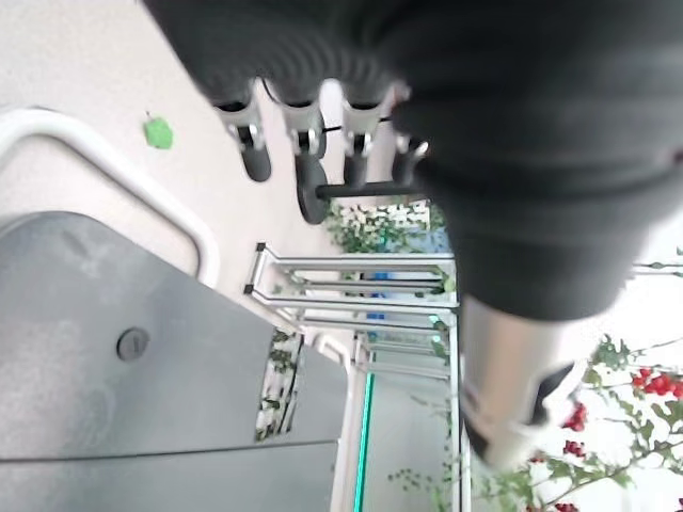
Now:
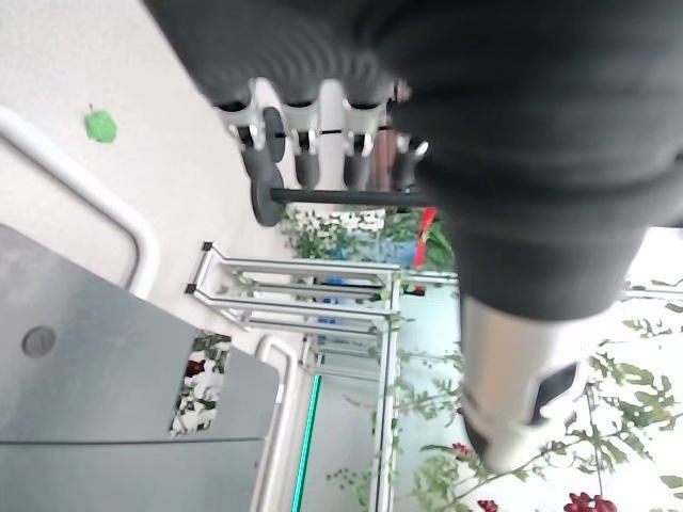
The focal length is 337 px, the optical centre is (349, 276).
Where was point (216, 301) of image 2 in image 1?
[272, 300]
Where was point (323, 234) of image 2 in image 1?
[370, 228]
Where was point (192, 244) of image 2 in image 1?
[246, 246]
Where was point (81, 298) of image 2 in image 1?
[169, 296]
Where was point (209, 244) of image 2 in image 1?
[262, 245]
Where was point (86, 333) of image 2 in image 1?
[176, 333]
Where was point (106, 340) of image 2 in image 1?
[194, 341]
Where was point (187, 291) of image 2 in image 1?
[245, 292]
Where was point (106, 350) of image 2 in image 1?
[195, 351]
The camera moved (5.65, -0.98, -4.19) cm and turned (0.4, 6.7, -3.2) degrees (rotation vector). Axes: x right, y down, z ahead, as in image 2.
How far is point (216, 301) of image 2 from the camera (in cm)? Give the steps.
In image 1: (272, 300)
Lens distortion: small
With the camera's turn undone = (272, 300) rotated by (-0.4, -6.7, 3.2) degrees = (228, 298)
Shift in x = 228 - 216 = 12 px
Pixels from centre = 228 - 349 = -121 px
Depth = (focal length * move right - pixels from centre * move ahead) / shift = (337 * 5.65 - (-121) * (-4.19)) / 12 = (1904.05 - 506.99) / 12 = 1397.06 / 12 = 116.4 cm
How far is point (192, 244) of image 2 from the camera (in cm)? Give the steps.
In image 1: (246, 246)
Lens distortion: small
With the camera's turn undone = (246, 246) rotated by (-0.4, -6.7, 3.2) degrees = (203, 240)
Shift in x = 203 - 192 = 11 px
Pixels from centre = 203 - 349 = -146 px
Depth = (focal length * move right - pixels from centre * move ahead) / shift = (337 * 5.65 - (-146) * (-4.19)) / 11 = (1904.05 - 611.74) / 11 = 1292.31 / 11 = 117.5 cm
